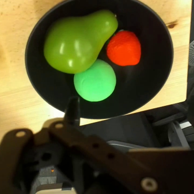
Q1. depth from camera for the paler green ball at pixel 95,82
Give it in m.
A1. about 0.26 m

Q2. What distance separates the duller red toy at pixel 124,50 from the camera in m?
A2. about 0.24 m

Q3. Tell me: the green pear at pixel 73,43 or the matte black bowl at pixel 148,84, which is nearer the camera?
A3. the green pear

Q4. Which is the closer of the two, point 103,140 or point 42,86?
A4. point 103,140

Q5. Find the depth of point 165,61. Give it in m.
A5. about 0.24 m

Q6. How far from the camera would you say point 115,122 is in m?
A6. about 1.38 m

Q7. If I'm looking through this camera, how far away is point 173,82 in m?
A7. about 0.34 m

Q8. For the log: distance between the matte black bowl at pixel 148,84 and point 165,61 in m?
A8. about 0.04 m

